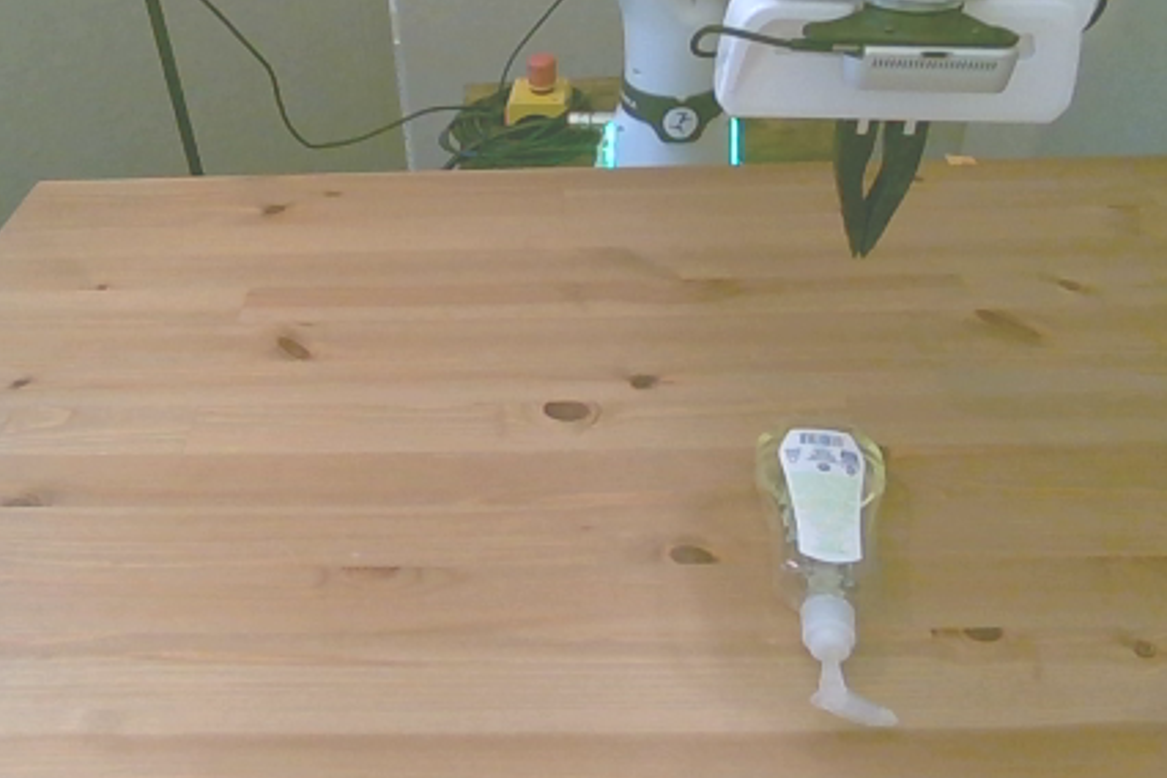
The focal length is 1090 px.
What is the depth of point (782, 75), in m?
0.609
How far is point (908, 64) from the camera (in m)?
0.601
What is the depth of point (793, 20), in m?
0.592
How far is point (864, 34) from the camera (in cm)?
59.7
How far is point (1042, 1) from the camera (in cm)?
57.9
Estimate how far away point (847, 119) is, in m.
0.628
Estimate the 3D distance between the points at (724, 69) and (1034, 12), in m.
0.164
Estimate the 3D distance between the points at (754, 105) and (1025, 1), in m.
0.150
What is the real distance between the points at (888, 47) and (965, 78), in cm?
4.7
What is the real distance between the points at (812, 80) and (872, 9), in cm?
5.0
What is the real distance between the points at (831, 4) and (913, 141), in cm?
10.9
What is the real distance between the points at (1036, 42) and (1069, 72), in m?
0.026
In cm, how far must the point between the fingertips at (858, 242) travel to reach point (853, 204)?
3.7
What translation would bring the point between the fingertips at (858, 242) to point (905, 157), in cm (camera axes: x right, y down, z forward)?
1.3, -5.0, -4.5
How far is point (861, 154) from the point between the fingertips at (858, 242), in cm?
6.9
